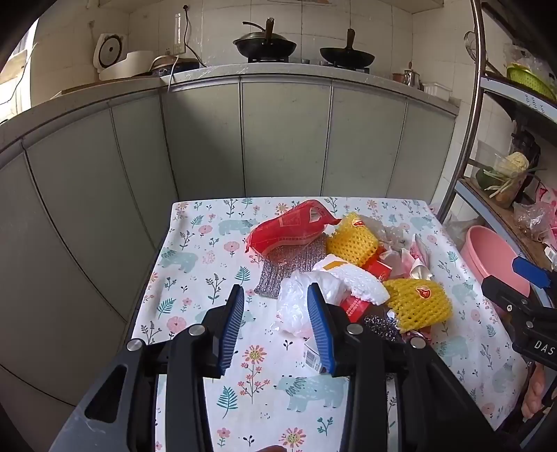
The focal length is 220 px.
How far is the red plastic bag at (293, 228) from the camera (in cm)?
26.0
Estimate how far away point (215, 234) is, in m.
0.32
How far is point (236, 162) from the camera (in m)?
0.98
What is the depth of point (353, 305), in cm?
18.9
